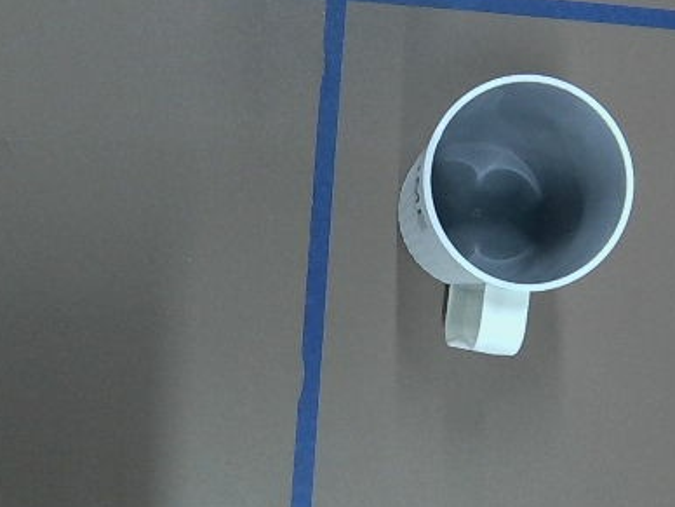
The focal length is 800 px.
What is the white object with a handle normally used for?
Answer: It is normally used for holding drinks such as coffee or tea.
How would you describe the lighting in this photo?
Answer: Dim and muted, with soft shadows
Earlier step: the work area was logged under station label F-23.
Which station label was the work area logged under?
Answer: The work area was logged under station label F-23.
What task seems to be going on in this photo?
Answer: The gripper camera seems to be over a mug on a taped surface, perhaps in preparation for picking it up.
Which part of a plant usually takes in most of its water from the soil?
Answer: The roots usually take in most of a plant's water.
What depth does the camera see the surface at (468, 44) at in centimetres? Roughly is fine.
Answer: 41
